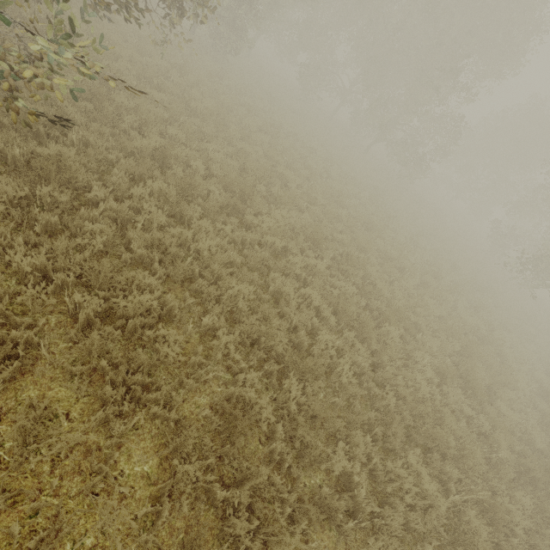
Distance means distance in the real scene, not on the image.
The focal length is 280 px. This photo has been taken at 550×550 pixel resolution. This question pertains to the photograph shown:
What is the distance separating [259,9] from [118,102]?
556 inches

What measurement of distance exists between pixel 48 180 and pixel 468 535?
890 centimetres

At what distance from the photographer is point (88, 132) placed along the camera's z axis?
6.10 m

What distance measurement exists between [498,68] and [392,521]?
26.8 metres

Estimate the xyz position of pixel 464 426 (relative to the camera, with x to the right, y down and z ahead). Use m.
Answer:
(4.48, 3.59, 6.50)

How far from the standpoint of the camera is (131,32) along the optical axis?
41.7 ft

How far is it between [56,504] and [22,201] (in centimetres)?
420

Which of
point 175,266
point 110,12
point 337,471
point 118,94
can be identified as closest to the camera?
point 337,471

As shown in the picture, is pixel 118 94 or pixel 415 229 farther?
pixel 415 229

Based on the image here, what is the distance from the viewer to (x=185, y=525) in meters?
3.07

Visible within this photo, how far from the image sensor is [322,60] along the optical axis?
27.7 m

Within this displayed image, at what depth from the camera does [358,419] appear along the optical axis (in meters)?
4.93

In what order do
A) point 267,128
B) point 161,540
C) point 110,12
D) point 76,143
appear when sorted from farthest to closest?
point 267,128 → point 110,12 → point 76,143 → point 161,540

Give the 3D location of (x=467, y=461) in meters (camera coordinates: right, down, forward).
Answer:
(3.86, 3.74, 5.50)

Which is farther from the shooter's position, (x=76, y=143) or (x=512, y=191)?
(x=512, y=191)

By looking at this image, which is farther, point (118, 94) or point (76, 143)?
point (118, 94)

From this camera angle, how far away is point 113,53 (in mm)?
9297

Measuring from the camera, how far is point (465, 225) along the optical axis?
94.0ft

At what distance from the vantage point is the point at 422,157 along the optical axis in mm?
21031

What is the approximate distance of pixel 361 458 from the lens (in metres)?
4.37

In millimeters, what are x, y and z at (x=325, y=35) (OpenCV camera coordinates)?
(4328, -20602, 23672)

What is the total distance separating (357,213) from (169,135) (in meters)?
8.09

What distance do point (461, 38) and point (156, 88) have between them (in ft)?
71.4
